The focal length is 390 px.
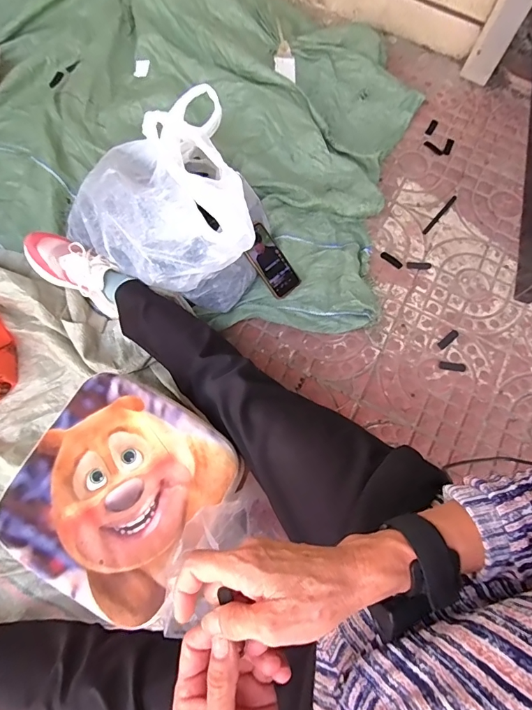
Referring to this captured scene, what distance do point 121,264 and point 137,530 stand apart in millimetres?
501

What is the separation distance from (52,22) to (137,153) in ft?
2.12

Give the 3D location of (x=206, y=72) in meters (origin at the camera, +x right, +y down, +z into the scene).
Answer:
(-0.152, -0.717, 0.994)

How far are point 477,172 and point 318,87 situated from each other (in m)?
0.48

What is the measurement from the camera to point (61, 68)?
107.3 cm

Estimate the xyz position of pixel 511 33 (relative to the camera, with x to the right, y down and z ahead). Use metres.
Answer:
(0.622, -0.814, 0.991)

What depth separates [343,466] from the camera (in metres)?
0.46

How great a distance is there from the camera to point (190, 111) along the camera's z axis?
3.298 ft

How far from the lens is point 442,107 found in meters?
1.08

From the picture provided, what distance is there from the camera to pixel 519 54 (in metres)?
1.09

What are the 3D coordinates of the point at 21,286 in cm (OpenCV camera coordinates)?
(-49.6, -13.8, 79.2)

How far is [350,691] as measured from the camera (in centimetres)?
28.5

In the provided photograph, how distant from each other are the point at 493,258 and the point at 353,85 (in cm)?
58.1

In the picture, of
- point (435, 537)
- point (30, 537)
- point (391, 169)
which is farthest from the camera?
point (391, 169)

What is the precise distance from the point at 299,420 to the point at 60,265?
56.7 centimetres

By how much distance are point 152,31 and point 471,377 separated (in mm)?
1189

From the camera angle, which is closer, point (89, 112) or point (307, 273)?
point (307, 273)

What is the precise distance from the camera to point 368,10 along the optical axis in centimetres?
113.0

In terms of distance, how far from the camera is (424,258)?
934 millimetres

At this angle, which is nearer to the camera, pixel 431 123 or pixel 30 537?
pixel 30 537

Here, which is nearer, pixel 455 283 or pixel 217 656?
pixel 217 656

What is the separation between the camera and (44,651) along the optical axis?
0.56 m

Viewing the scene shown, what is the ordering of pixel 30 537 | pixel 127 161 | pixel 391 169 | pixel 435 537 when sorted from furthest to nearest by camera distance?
pixel 391 169 > pixel 127 161 > pixel 30 537 > pixel 435 537
